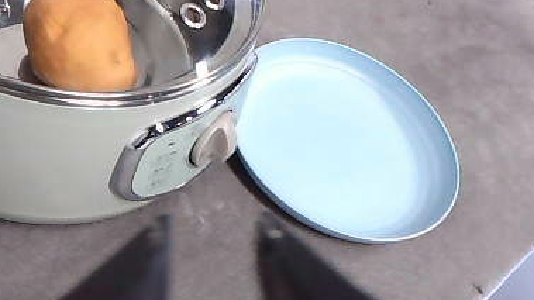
- Are my finger tips less than 30 cm off from the plate at pixel column 352, row 140? True or false?
- false
- Tell the distance of the fingers tips to the tan potato at pixel column 79, row 35. (Unit: centimetres) Tell me briefly.
- Estimated at 26.6 cm.
